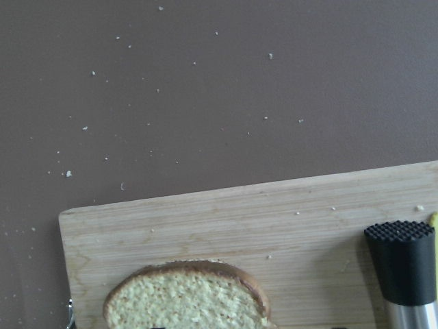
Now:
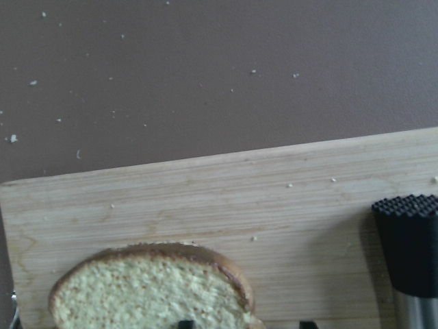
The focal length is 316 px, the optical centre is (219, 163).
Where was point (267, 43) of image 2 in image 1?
[276, 95]
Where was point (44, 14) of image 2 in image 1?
[93, 73]
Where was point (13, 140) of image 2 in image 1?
[68, 175]
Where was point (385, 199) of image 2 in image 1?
[376, 225]
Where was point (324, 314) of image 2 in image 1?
[329, 320]
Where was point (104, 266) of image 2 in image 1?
[148, 280]
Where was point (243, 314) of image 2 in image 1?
[261, 319]
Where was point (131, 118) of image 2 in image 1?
[165, 156]
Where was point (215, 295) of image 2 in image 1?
[238, 303]
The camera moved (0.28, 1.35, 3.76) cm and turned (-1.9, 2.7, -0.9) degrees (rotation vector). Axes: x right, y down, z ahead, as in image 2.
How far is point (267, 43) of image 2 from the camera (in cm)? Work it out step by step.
Match in image 1: (276, 95)
Lens distortion: small
With the camera's turn undone = (276, 95) rotated by (1.9, -2.7, 0.9) degrees = (262, 85)
Parallax in y = 85 - 43 = 42 px
Pixels from centre = 85 - 163 = -78 px
Depth = (focal length * move down - pixels from centre * move ahead) / parallax = (316 * 1.35 - (-78) * 3.76) / 42 = (426.6 - (-293.28)) / 42 = 719.88 / 42 = 17.1 cm
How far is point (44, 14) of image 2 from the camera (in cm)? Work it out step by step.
Match in image 1: (93, 73)
Lens distortion: small
With the camera's turn undone = (93, 73) rotated by (1.9, -2.7, 0.9) degrees = (76, 57)
Parallax in y = 57 - 14 = 43 px
Pixels from centre = 57 - 163 = -106 px
Depth = (focal length * move down - pixels from centre * move ahead) / parallax = (316 * 1.35 - (-106) * 3.76) / 43 = (426.6 - (-398.56)) / 43 = 825.16 / 43 = 19.2 cm
